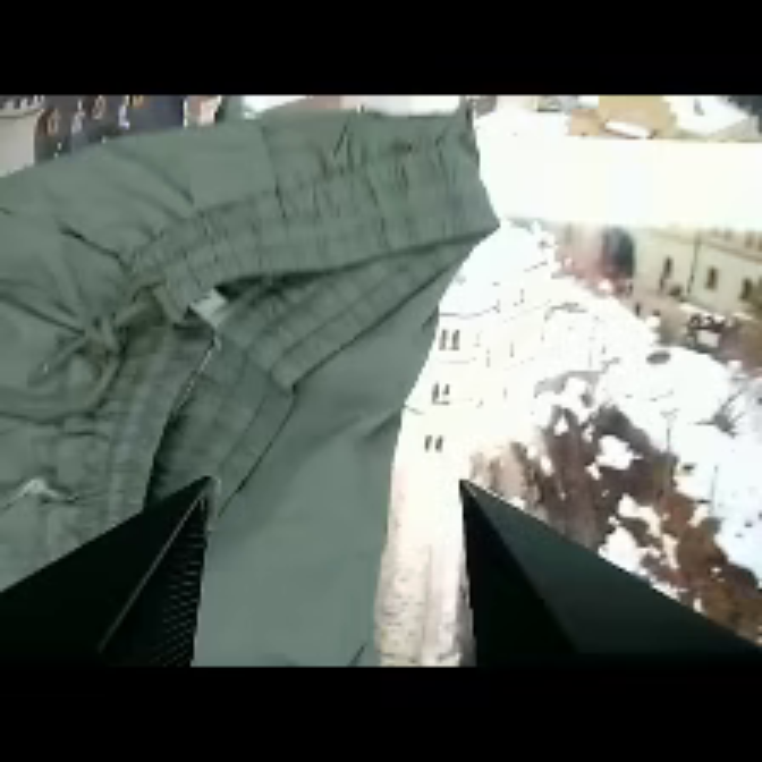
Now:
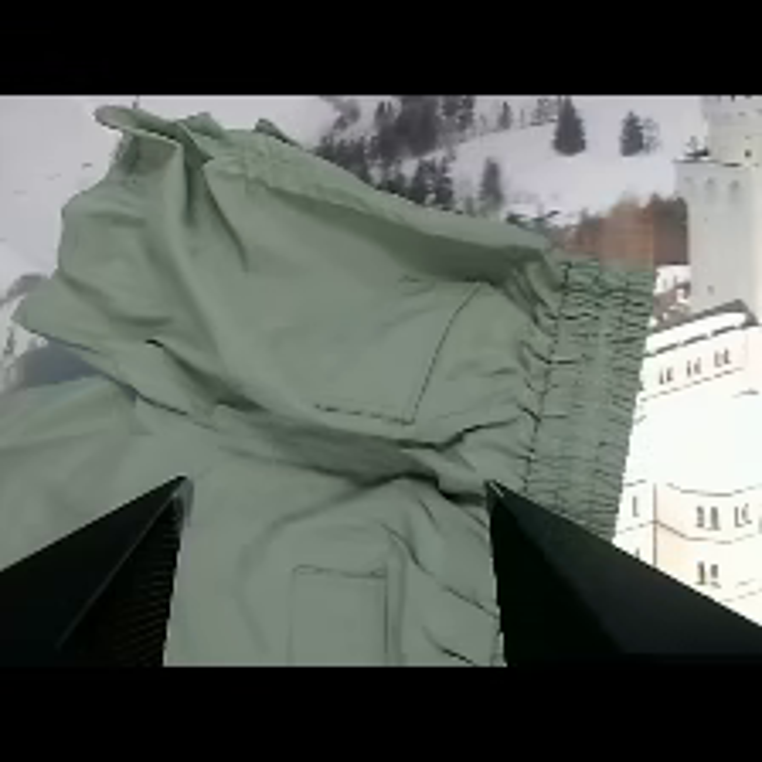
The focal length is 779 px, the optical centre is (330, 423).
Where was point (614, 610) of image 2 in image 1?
on the gripper
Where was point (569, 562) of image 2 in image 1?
on the gripper
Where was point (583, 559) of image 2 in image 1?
on the gripper
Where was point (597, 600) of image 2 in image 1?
on the gripper
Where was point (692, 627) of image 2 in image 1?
on the gripper
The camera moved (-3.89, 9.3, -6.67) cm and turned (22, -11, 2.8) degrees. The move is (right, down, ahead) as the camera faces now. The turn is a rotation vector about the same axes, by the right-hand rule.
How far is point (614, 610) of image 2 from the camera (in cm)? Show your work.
Match in image 1: it moves with the camera, so can't triangulate
Depth by eye ≈ 8.0 cm
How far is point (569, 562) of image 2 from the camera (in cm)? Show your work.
Match in image 1: it moves with the camera, so can't triangulate
Depth by eye ≈ 9.1 cm
